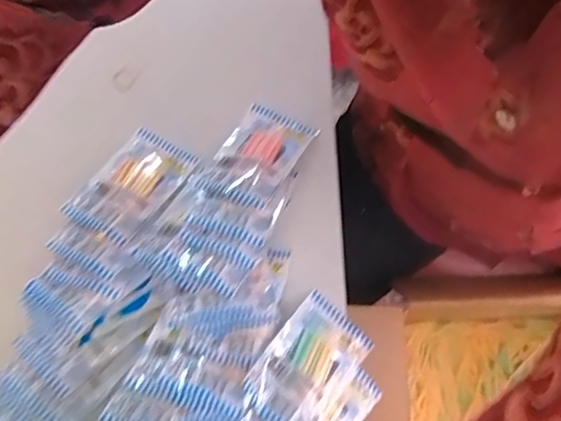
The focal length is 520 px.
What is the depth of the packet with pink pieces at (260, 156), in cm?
44.6
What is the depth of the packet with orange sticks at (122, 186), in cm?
44.0
